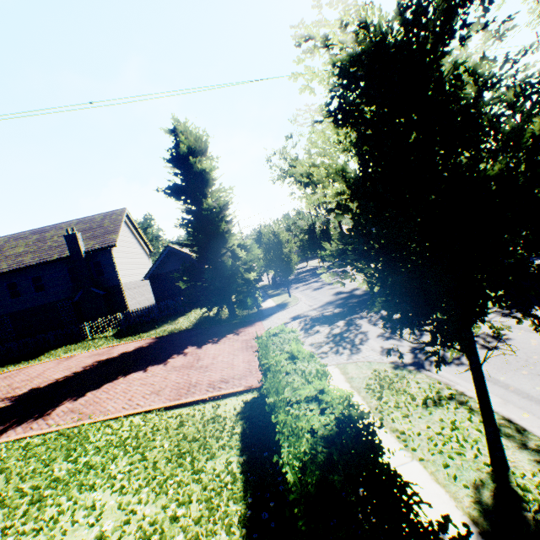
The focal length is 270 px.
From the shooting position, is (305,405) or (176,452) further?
(176,452)

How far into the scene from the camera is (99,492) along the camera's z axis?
5199 millimetres

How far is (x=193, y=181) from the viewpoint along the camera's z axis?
703 inches

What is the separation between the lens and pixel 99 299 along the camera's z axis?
23.4 meters

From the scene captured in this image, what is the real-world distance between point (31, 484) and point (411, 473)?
24.5 feet

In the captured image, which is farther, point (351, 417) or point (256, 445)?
point (256, 445)

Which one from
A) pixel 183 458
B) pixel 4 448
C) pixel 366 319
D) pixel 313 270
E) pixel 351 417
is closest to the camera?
pixel 351 417

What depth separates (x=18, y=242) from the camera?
2614cm

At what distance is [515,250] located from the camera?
332 centimetres

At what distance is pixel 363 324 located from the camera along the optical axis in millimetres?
12000

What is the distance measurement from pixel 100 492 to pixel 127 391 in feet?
16.1

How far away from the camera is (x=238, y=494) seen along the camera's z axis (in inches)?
182

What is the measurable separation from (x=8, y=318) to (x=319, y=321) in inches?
1045

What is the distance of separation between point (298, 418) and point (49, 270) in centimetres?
2771

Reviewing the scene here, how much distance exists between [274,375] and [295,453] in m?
2.30

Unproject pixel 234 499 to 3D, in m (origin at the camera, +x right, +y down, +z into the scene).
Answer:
(-0.61, 3.87, 4.57)

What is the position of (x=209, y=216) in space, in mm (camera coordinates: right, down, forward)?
(-3907, -3470, 17484)

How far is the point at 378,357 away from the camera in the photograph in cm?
865

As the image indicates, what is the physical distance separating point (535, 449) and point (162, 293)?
24.7 metres

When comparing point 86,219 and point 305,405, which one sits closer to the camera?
point 305,405

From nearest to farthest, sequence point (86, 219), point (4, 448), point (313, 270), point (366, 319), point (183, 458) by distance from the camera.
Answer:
point (183, 458)
point (4, 448)
point (366, 319)
point (86, 219)
point (313, 270)

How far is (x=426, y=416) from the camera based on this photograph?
549cm

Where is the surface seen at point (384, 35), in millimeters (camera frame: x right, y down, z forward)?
(1335, -2744, 3152)
